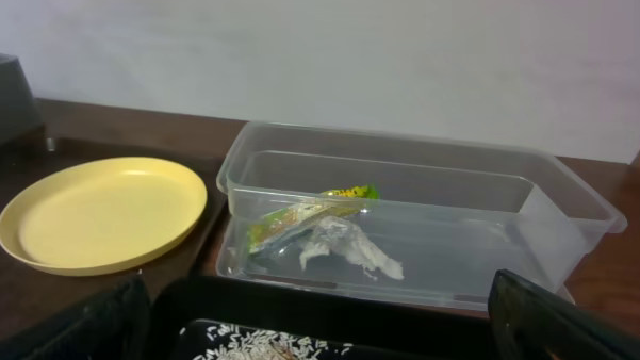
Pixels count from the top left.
Query: Looking at this photo, is the surface at column 25, row 141 farther from the camera than the surface at column 120, row 290?
Result: Yes
Query: Looking at this photo, is the surface at column 442, row 197 farther from the camera than the surface at column 550, row 92?
Result: No
Query: Looking at this photo, is the surface at column 36, row 65 farther from the camera than the surface at column 226, row 331?
Result: Yes
